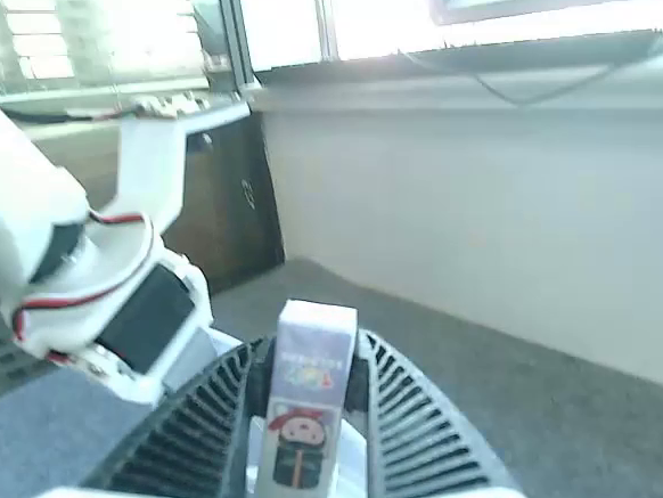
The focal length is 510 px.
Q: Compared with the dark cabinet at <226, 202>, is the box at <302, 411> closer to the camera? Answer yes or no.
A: Yes
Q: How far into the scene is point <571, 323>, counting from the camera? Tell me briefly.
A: Approximately 50.1 centimeters.
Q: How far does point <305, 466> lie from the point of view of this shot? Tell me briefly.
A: Its depth is about 11.7 centimeters.
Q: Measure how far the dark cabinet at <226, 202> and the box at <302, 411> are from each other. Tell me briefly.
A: The distance is about 65.7 centimeters.
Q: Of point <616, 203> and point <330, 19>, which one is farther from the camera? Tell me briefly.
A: I'd go with point <330, 19>.
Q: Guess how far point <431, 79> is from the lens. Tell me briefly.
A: Looks like 47.6 centimeters.
